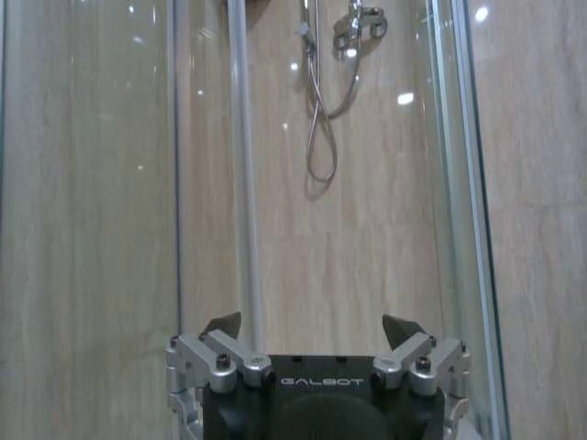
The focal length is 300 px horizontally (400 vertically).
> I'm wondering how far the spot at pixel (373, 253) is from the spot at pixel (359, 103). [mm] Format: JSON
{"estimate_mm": 419}
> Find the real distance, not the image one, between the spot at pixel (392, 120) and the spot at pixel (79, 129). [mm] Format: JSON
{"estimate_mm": 920}
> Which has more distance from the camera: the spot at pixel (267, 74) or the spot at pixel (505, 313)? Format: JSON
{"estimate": "spot at pixel (267, 74)"}
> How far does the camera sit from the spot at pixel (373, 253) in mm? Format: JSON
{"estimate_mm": 1045}
